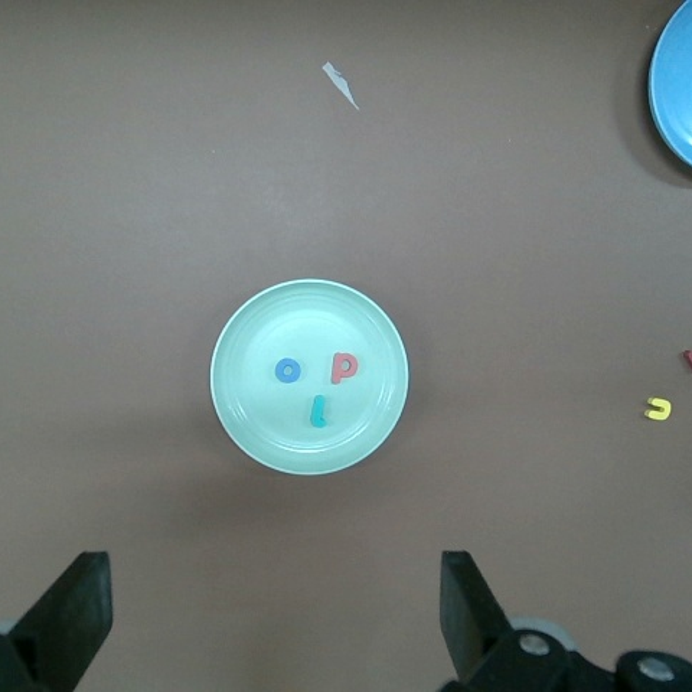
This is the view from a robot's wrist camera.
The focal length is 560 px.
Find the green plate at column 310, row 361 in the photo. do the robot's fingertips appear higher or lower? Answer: lower
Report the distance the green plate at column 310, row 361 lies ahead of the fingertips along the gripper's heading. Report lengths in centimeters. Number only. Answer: 41.7
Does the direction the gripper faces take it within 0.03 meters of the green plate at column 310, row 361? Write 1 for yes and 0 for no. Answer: 1
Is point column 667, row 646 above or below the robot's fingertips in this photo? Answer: below
